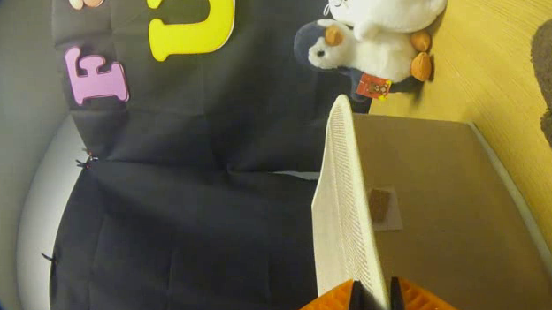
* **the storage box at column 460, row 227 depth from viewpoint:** 17.1 cm
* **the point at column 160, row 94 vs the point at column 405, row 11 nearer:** the point at column 405, row 11
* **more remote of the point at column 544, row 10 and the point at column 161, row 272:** the point at column 161, row 272
